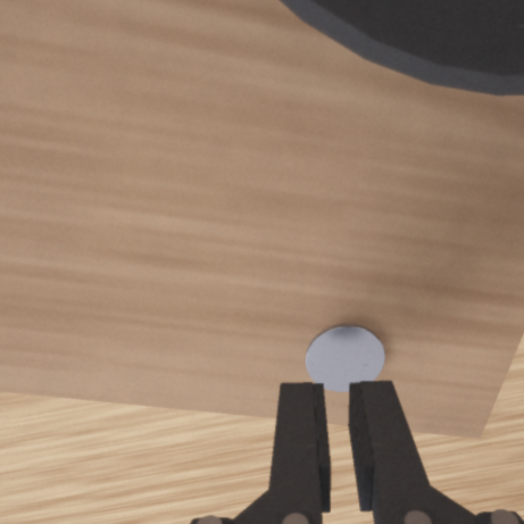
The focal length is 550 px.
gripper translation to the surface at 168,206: 4.1 centimetres to the left / 4.5 centimetres up / 2.0 centimetres forward
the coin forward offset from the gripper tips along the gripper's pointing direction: 2.0 centimetres
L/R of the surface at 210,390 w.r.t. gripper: left
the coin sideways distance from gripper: 0.4 centimetres to the right
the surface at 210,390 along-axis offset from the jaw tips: 2.0 centimetres
